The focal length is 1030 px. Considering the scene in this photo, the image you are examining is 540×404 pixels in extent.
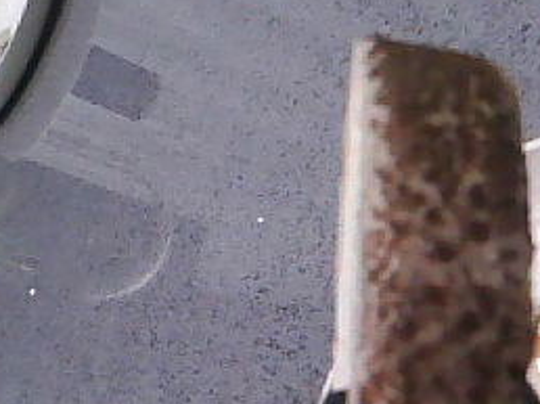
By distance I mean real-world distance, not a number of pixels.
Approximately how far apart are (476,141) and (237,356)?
14.98 inches

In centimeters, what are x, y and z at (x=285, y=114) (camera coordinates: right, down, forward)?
(0.8, -4.3, 51.2)

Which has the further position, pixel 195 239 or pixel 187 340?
pixel 195 239

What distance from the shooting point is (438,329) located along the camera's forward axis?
0.088 metres

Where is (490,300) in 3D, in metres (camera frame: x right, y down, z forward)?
(0.019, 0.009, 0.090)

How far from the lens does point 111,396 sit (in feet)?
1.874

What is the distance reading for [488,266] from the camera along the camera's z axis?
9.0 cm

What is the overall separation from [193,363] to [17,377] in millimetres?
255

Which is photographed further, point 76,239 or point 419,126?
point 76,239

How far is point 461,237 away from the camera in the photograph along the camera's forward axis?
9.0 centimetres

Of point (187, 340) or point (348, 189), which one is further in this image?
point (187, 340)

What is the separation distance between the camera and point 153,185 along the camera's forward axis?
630 millimetres

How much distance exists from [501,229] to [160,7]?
0.668 m

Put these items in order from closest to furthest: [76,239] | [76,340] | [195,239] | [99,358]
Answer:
1. [195,239]
2. [99,358]
3. [76,340]
4. [76,239]

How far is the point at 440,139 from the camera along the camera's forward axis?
93mm

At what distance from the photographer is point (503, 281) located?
90mm

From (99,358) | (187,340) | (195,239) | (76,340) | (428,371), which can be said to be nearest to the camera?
(428,371)

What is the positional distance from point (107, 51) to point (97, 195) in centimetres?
14.5

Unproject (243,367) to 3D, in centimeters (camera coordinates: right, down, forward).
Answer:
(-1.1, 7.2, 45.8)

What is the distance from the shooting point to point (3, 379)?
29.24 inches

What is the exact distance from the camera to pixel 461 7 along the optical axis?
0.409m

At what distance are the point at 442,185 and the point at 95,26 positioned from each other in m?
0.795
